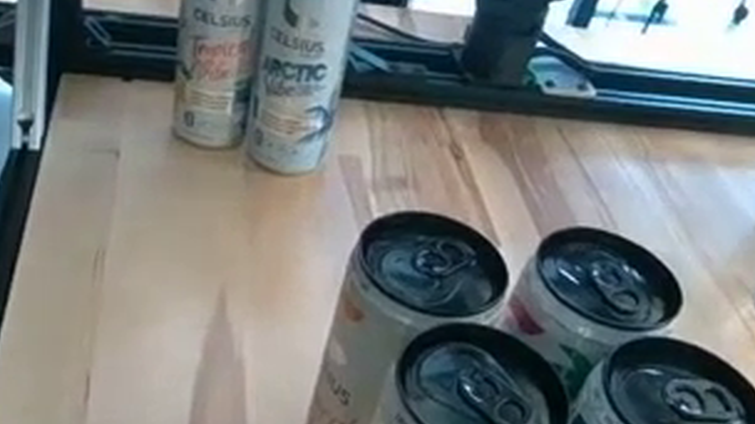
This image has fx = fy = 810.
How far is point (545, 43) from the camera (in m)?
0.710
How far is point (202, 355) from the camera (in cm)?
44.8
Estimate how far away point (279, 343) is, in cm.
46.2
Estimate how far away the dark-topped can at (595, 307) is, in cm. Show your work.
Actual span ≈ 4.6 cm
Endpoints: (539, 251), (627, 339)
Apparent span = √((627 − 539)² + (339 − 251)²) = 124 px
Distance from the camera = focal length × actual span / apparent span = 810 × 4.6 / 124 = 30.0 cm
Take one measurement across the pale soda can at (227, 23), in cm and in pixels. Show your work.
Actual span ≈ 5.4 cm
Endpoints: (180, 19), (259, 27)
Apparent span = √((259 − 180)² + (27 − 19)²) = 79 px
